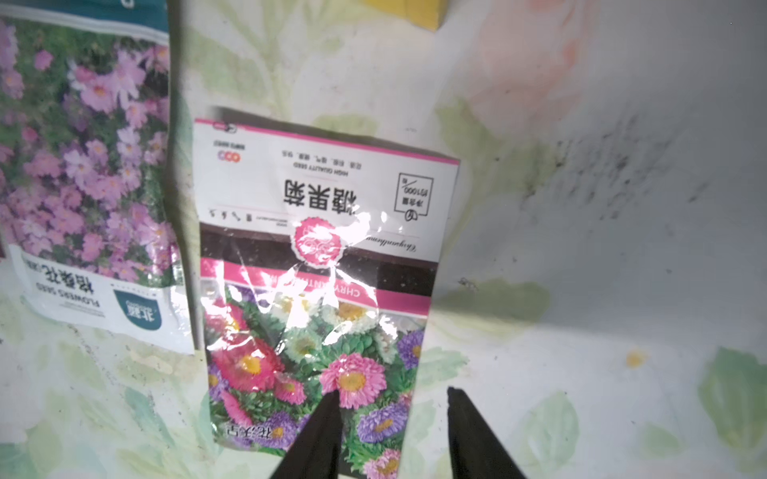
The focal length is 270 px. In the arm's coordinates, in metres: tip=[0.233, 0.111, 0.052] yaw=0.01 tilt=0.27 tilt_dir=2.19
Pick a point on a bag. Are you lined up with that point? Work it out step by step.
Bag: at (92, 248)
Going straight down, the gripper lands at: (401, 336)
Error right in the picture: about -0.158 m
Error up in the picture: about 0.039 m
Picture right, in the arm's axes = (cos(yaw), sin(yaw)) = (cos(0.01), sin(0.01)) = (1.000, 0.010)
Picture up, in the arm's axes = (-sin(yaw), cos(yaw)) = (-0.010, 1.000)
Move = error right * picture right + error up * picture up = -0.158 * (1.000, 0.010) + 0.039 * (-0.010, 1.000) = (-0.158, 0.037) m
Goal = tip + move = (0.233, 0.111) + (-0.158, 0.037) = (0.075, 0.148) m
Length of the move = sqrt((-0.158)^2 + 0.037^2) = 0.162 m
Lined up (within 0.02 m)? 0.162 >= 0.02, so no
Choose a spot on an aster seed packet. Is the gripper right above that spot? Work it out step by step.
Aster seed packet: at (323, 216)
Going straight down, the gripper lands at: (401, 336)
Error right in the picture: about -0.036 m
Error up in the picture: about 0.055 m
Picture right, in the arm's axes = (cos(yaw), sin(yaw)) = (cos(0.01), sin(0.01)) = (1.000, 0.010)
Picture up, in the arm's axes = (-sin(yaw), cos(yaw)) = (-0.010, 1.000)
Move = error right * picture right + error up * picture up = -0.036 * (1.000, 0.010) + 0.055 * (-0.010, 1.000) = (-0.037, 0.055) m
Goal = tip + move = (0.233, 0.111) + (-0.037, 0.055) = (0.196, 0.166) m
Length of the move = sqrt((-0.037)^2 + 0.055^2) = 0.066 m
Lined up (within 0.02 m)? 0.066 >= 0.02, so no
